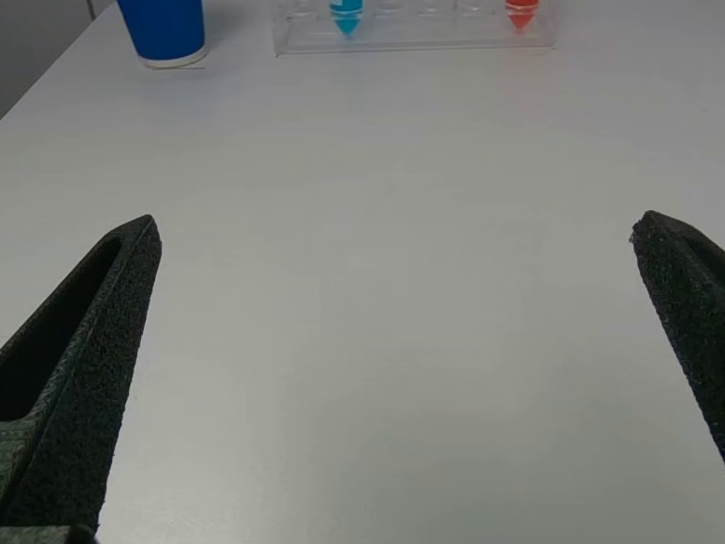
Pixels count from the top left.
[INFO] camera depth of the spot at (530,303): 29.9 centimetres
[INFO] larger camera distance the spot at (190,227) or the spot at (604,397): the spot at (190,227)
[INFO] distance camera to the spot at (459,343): 28.2 centimetres
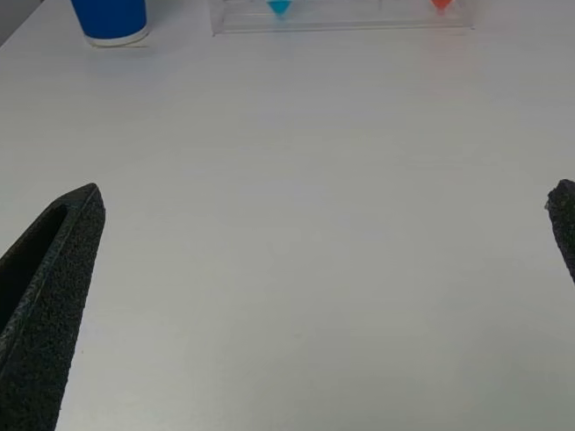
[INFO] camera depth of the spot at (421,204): 33.7 centimetres
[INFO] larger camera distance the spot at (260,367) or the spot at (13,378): the spot at (260,367)
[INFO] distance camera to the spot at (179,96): 44.6 centimetres
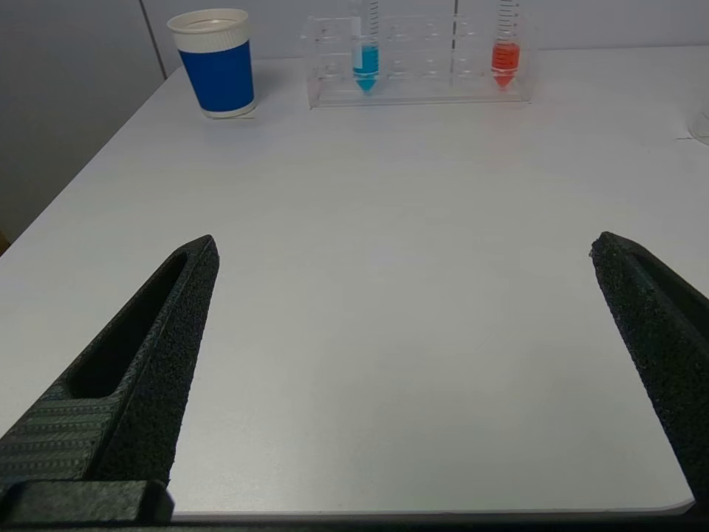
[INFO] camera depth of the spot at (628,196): 37.2 centimetres
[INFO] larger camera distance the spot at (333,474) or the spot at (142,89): the spot at (142,89)
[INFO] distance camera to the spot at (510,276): 31.2 centimetres
